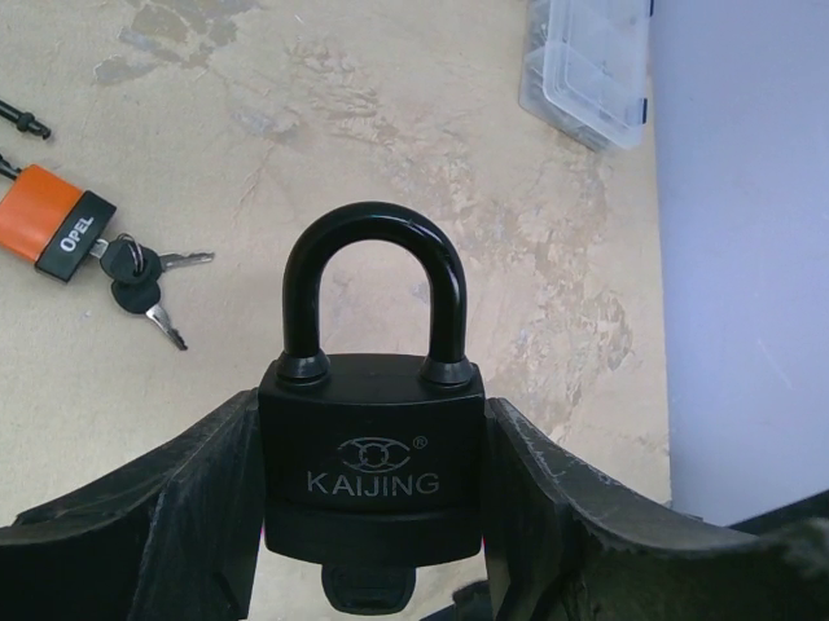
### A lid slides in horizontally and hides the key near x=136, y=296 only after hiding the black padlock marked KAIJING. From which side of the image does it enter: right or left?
Right

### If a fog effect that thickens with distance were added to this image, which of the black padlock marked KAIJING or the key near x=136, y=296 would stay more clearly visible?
The black padlock marked KAIJING

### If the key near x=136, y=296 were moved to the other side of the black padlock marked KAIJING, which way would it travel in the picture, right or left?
Right

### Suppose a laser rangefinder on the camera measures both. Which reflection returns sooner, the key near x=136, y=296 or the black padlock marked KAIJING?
The black padlock marked KAIJING

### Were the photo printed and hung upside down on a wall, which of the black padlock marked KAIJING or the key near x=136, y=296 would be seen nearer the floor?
The key

